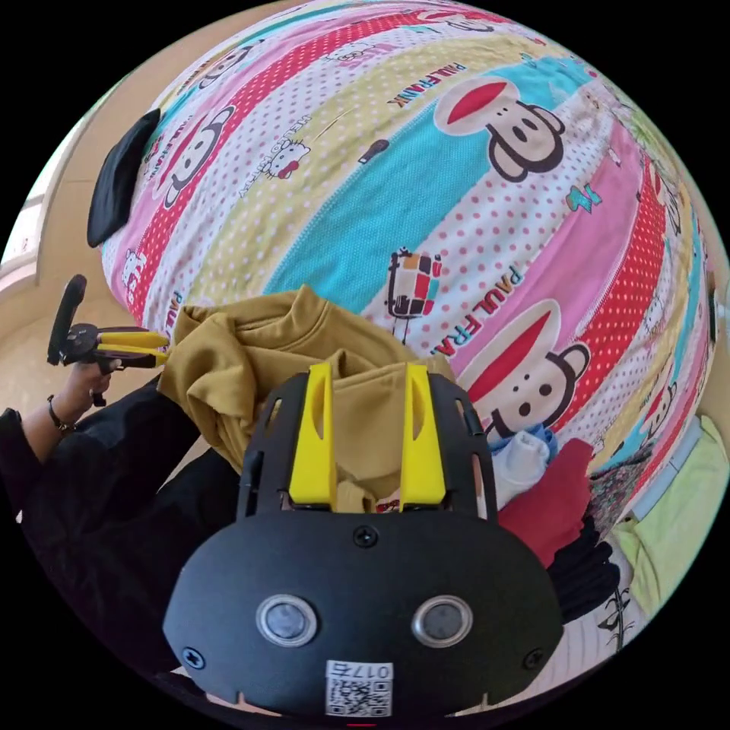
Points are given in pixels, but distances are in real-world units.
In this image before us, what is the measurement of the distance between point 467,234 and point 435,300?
104 mm

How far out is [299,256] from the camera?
26.7cm

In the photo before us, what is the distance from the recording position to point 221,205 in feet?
0.811

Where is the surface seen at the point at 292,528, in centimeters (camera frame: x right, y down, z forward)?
(-1.9, 4.1, 4.6)

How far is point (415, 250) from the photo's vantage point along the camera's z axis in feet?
0.819

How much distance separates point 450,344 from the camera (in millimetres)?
285

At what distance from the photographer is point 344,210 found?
0.783 ft

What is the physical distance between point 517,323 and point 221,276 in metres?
0.469

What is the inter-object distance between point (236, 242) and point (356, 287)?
21.2 centimetres

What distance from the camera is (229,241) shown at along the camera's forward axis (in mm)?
267

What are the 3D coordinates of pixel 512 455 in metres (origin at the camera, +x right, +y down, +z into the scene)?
(0.220, 0.121, 0.257)

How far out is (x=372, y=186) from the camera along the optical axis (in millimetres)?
222

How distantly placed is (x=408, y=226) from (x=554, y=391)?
0.347 metres

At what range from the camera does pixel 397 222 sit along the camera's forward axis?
238 millimetres

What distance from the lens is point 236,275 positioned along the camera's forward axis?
285mm

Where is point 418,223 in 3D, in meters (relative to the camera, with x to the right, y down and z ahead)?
(0.073, -0.197, 0.236)

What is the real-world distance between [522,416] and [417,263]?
296 mm

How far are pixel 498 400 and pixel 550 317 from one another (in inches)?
6.10
